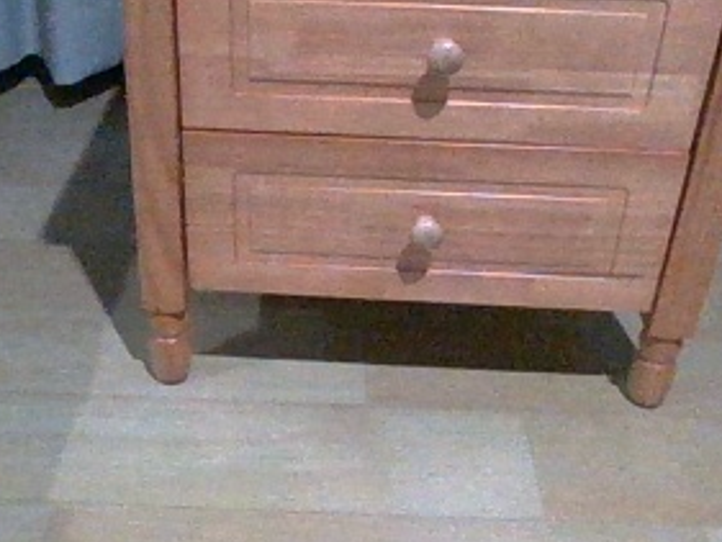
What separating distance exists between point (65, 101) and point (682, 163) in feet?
3.11

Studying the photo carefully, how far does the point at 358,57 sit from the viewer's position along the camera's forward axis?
693 mm

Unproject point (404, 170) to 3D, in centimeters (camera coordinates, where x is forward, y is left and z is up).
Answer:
(74.1, -3.0, 7.2)

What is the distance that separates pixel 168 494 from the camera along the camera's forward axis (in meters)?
0.79

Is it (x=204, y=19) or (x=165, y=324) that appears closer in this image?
(x=204, y=19)

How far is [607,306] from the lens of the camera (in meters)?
0.80

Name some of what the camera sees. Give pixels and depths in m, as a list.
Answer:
- drawer (448,39): 0.686 m

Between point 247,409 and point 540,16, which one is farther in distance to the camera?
point 247,409

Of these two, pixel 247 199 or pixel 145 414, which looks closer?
pixel 247 199

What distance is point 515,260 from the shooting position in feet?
2.57

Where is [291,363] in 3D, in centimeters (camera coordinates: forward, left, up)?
(93.7, 6.4, -8.4)

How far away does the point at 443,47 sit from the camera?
0.68 metres

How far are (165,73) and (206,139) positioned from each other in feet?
0.20

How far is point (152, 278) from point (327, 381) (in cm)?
20.1

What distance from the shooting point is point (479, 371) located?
937 millimetres

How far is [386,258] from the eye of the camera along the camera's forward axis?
2.568 ft

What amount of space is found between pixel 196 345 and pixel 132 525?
0.23 m

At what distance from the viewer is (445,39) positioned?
686 millimetres
